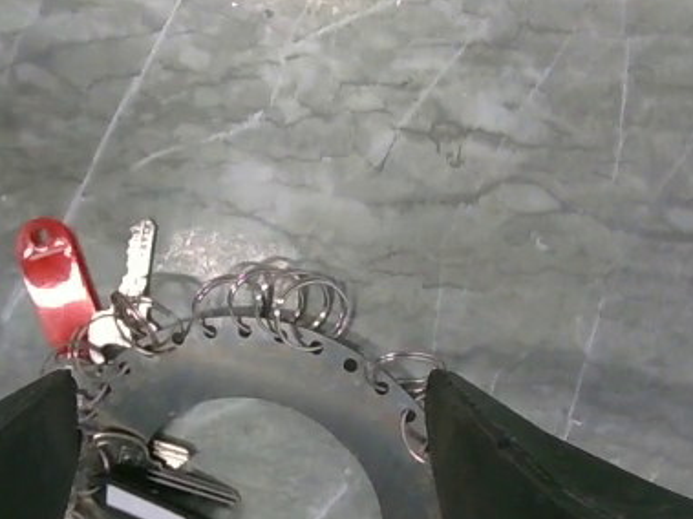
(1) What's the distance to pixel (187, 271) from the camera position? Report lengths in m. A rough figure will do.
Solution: 0.23m
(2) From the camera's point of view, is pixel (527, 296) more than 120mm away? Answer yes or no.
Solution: yes
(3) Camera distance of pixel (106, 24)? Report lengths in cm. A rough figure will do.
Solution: 22cm
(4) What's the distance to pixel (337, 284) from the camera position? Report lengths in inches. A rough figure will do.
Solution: 9in
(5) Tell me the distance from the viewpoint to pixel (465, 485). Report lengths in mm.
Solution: 121mm
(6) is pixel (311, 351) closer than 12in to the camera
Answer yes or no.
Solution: yes
